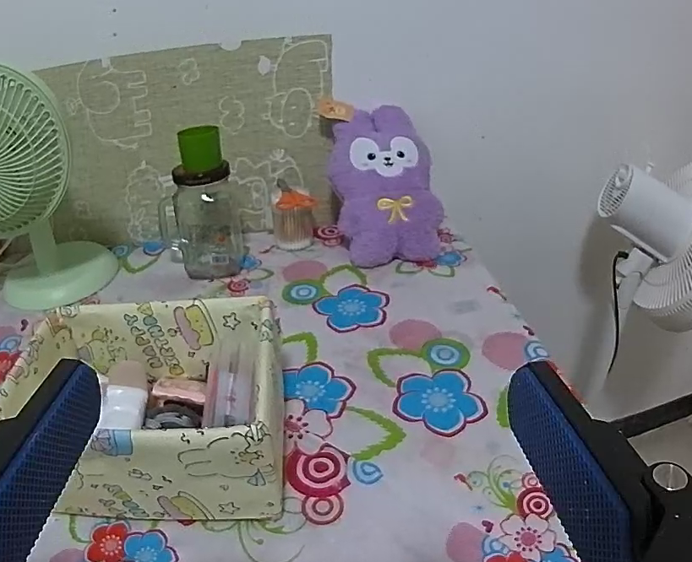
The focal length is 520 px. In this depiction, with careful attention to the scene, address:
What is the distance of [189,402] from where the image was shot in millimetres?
359

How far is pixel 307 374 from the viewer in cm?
48.0

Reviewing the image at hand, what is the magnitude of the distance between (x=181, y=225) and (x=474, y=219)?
1.513 feet

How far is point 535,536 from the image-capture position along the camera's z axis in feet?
1.021

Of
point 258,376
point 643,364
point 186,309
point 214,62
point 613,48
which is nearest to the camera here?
point 258,376

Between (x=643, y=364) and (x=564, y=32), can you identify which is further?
(x=643, y=364)

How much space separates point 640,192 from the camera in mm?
658

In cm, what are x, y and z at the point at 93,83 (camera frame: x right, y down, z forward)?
(-35.4, -27.3, 63.1)

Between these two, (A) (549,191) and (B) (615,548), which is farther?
(A) (549,191)

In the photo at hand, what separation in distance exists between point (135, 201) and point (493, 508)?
635mm

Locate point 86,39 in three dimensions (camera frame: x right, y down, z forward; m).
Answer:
(-0.357, -0.329, 0.598)

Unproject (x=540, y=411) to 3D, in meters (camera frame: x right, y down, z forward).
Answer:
(0.041, 0.028, 0.101)

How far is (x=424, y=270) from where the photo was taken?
64.7 centimetres

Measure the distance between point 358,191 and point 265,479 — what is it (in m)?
0.419

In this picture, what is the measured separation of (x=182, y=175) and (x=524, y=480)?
48.6 cm

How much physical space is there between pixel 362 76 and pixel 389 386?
443mm

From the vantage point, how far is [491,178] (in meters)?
0.793

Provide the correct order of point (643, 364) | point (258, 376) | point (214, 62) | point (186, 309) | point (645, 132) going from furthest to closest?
point (643, 364) → point (645, 132) → point (214, 62) → point (186, 309) → point (258, 376)

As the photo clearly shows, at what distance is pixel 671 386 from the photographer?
117.6 cm

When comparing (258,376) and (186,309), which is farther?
(186,309)

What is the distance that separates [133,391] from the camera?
14.11 inches

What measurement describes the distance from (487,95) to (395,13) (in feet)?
0.613

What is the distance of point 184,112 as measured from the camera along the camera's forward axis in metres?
0.675
